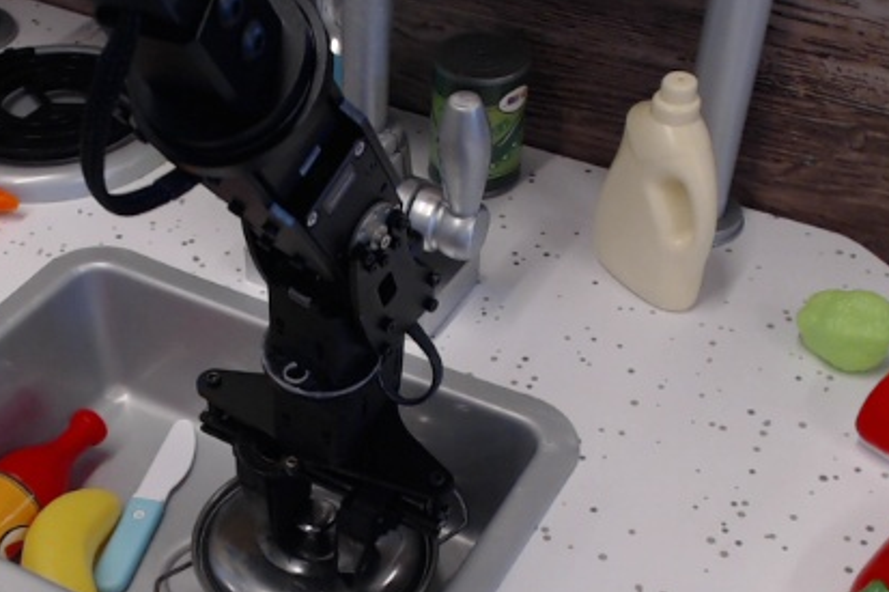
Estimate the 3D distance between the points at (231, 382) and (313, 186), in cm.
14.5
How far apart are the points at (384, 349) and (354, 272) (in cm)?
4.8
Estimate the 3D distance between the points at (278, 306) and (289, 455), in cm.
8.6
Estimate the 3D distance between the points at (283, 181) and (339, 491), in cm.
17.2
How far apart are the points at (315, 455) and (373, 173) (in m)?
0.130
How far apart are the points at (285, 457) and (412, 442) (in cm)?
5.1
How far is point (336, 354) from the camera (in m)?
0.415
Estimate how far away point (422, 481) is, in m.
0.461
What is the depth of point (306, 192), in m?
0.351
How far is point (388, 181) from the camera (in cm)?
37.6
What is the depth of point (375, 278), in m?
0.388
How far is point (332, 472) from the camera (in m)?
0.484
